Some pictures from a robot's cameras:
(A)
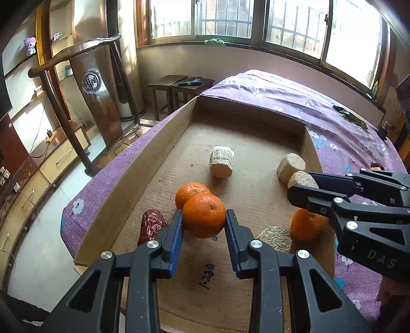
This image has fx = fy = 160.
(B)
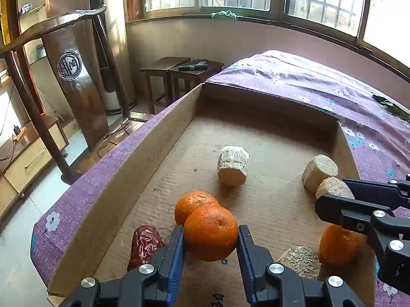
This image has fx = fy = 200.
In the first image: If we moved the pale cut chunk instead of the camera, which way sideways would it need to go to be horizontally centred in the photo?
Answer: left
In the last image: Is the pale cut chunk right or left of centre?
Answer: right
